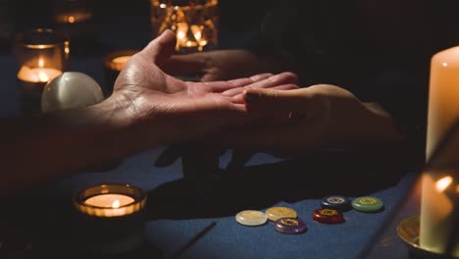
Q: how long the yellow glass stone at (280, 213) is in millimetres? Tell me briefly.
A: That's around 25 millimetres.
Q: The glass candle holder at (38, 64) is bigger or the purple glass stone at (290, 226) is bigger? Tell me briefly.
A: It's the glass candle holder.
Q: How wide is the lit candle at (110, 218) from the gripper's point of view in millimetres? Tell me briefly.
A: Just about 59 millimetres.
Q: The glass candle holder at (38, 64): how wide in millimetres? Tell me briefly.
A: Roughly 56 millimetres.
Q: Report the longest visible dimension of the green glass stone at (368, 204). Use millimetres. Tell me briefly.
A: 26 millimetres or so.
